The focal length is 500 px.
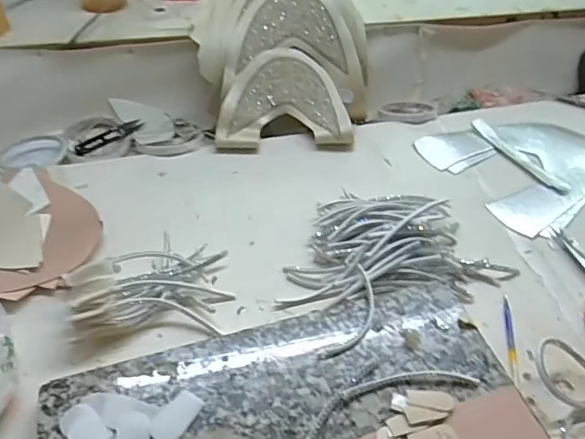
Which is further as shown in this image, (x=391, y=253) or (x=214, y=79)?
(x=214, y=79)

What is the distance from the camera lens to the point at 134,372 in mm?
423

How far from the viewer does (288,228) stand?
579mm

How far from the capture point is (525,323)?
1.627 feet

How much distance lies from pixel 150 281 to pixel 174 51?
0.37m

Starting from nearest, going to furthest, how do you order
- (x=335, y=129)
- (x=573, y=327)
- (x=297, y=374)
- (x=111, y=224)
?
1. (x=297, y=374)
2. (x=573, y=327)
3. (x=111, y=224)
4. (x=335, y=129)

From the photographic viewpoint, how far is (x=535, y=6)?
801mm

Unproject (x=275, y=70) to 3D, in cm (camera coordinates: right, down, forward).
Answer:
(-2.4, -20.8, 69.3)

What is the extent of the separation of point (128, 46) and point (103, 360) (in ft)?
1.46

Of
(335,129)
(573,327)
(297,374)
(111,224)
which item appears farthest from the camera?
(335,129)

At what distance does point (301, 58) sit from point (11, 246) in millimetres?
435

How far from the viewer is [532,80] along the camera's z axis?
834 mm

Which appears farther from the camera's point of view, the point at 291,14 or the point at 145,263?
the point at 291,14

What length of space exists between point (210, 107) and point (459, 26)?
0.42 metres

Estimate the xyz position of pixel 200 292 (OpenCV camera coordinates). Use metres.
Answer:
(-0.093, 0.073, 0.503)

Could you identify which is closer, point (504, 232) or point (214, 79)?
point (504, 232)

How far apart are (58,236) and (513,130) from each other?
0.62 metres

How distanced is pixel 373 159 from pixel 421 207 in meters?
0.14

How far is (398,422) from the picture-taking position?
396mm

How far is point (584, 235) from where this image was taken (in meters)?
0.59

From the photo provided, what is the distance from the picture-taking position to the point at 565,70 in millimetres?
859

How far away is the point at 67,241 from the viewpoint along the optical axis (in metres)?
0.53

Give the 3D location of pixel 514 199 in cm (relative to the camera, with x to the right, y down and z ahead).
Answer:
(28.0, -2.5, 62.2)
